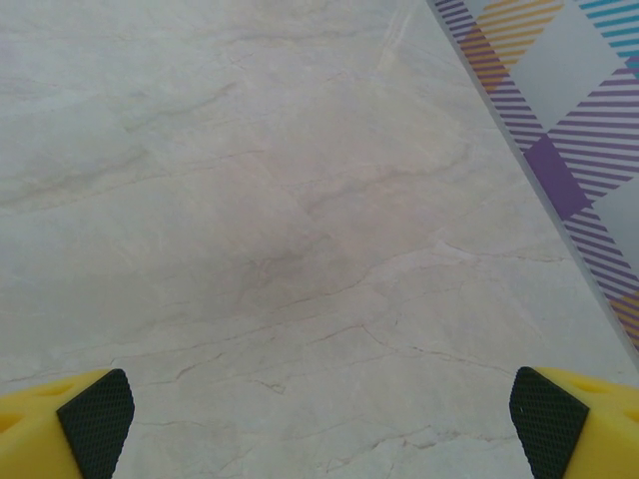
Prompt: The spot at pixel [279, 383] from the spot at pixel [77, 30], distance? [centimetres] No need to be exact.
Response: 31

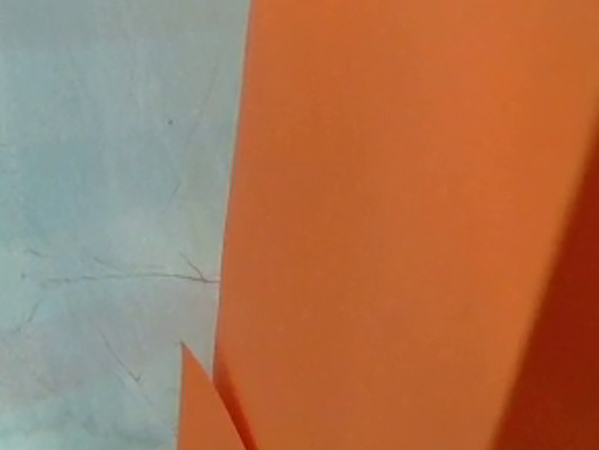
Prompt: The spot at pixel [246, 73] from the spot at pixel [348, 50], distance? [centimetres] No need to be exact.
Response: 3

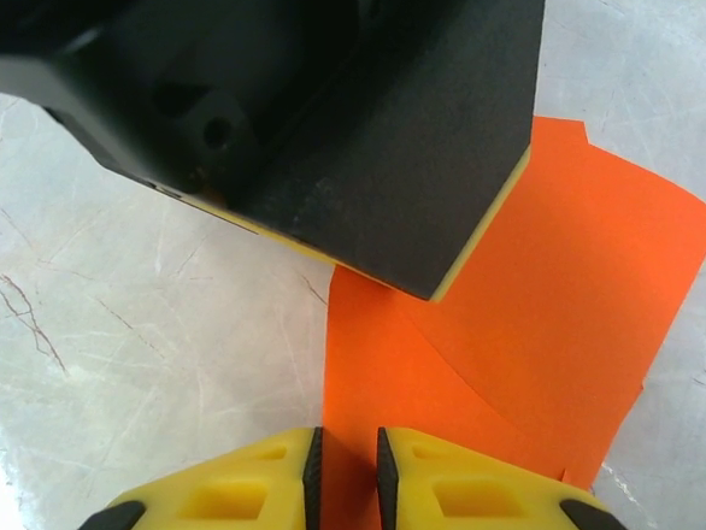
Prompt: The spot at pixel [652, 467] from the spot at pixel [580, 392], distance? [centimetres] No need to be exact.
Response: 3

